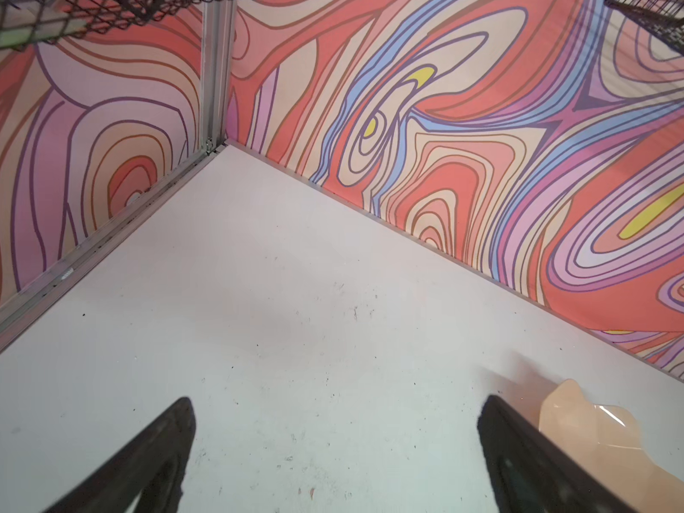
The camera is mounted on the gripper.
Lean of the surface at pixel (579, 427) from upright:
51°
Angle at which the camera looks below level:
45°
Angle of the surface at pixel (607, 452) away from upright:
51°
